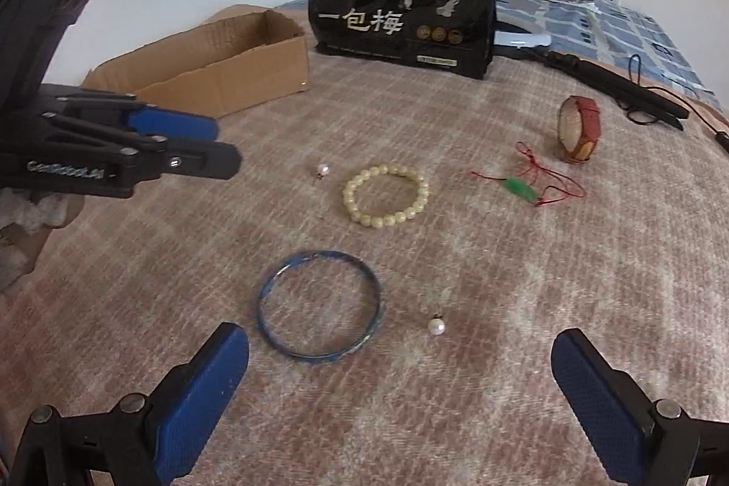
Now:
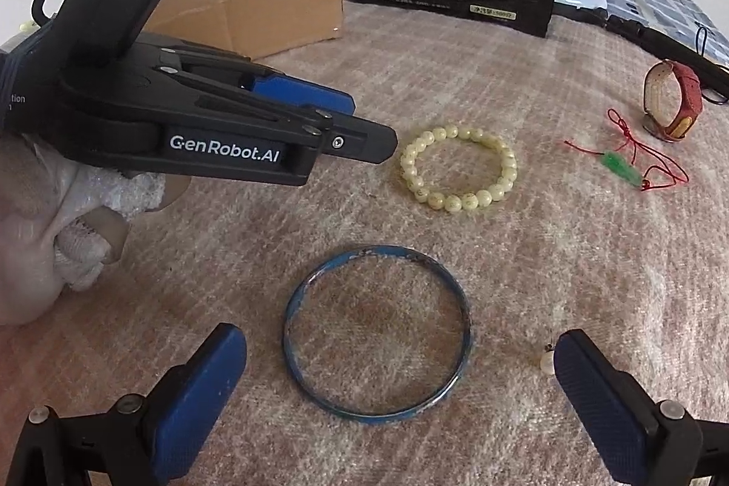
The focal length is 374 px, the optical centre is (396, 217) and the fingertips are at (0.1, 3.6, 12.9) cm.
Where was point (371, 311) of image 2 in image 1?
[316, 293]
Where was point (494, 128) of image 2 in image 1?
[417, 165]
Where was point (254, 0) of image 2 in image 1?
[236, 63]
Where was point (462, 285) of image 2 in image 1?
[378, 276]
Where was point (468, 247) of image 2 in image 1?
[385, 251]
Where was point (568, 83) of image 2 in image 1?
[491, 122]
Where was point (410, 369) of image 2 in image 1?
[340, 329]
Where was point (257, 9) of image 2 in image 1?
[239, 69]
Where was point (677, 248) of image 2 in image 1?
[560, 249]
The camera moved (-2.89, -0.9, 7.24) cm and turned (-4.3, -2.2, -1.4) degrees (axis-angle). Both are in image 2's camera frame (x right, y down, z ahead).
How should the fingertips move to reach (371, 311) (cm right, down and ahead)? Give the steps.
In image 1: (316, 293)
Lens distortion: small
With the camera's turn undone = (316, 293) rotated by (4.3, 2.2, 1.4) degrees = (330, 262)
Disparity in y = 262 - 311 = -49 px
Pixels from centre = 262 - 217 = 45 px
Depth = (focal length × move down - pixels from centre × move ahead) / disparity = (374 × (-0.9) - 45 × 7.24) / (-49) = (-336.6 - 325.8) / (-49) = -662.4 / (-49) = 13.5 cm
Right of the camera = (x - centre x) × depth / focal length = (371 - 396) × 13.5 / 374 = -0.9 cm
Down from the camera = (y - centre y) × depth / focal length = (311 - 217) × 13.5 / 374 = 3.4 cm
From the fingertips = (right, down, depth) - fingertips = (-0.9, 3.4, 13.5) - (0.1, 3.6, 12.9) = (-1.0, -0.2, 0.6) cm
Between the fingers? maybe
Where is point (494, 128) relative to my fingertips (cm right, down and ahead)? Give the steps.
In image 1: (417, 165)
Lens distortion: small
With the camera's turn undone = (417, 165) rotated by (4.3, 2.2, 1.4) degrees = (433, 137)
Disparity in x = 433 - 494 = -61 px
Pixels from centre = 433 - 396 = 37 px
Depth = (focal length × move right - pixels from centre × move ahead) / disparity = (374 × (-2.89) - 37 × 7.24) / (-61) = (-1080.86 - 267.88) / (-61) = -1348.74 / (-61) = 22.1 cm
Right of the camera ≈ 6.0 cm
Down from the camera ≈ -5.5 cm
From the fingertips = (right, down, depth) - fingertips = (6.0, -5.5, 22.1) - (0.1, 3.6, 12.9) = (5.9, -9.1, 9.2) cm
Between the fingers? no
